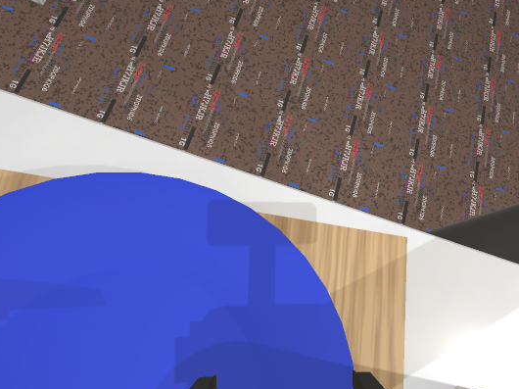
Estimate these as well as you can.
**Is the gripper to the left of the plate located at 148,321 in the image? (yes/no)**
No.

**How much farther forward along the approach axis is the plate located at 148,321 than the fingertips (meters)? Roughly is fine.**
0.06m.

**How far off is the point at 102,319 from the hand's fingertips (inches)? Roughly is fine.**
5in.

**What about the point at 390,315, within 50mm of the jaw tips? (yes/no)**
No.

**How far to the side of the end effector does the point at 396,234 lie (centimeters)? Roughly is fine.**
8cm to the right.

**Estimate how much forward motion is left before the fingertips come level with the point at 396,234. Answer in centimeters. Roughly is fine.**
11cm.

